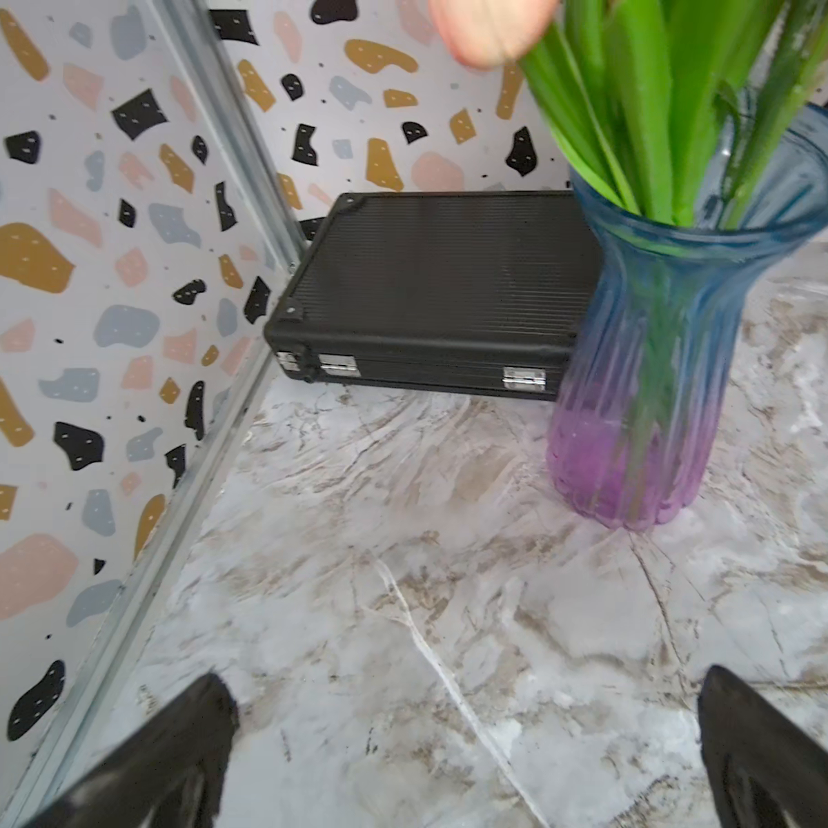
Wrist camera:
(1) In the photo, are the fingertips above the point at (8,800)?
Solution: Yes.
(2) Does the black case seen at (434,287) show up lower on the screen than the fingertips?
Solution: No.
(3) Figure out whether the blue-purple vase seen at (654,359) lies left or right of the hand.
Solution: Right, judging by the image.
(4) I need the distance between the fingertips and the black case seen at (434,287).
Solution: It's 337 mm.
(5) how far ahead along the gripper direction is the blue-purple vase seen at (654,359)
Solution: Around 145 mm to go.
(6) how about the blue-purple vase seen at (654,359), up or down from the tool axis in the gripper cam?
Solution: Shift up.
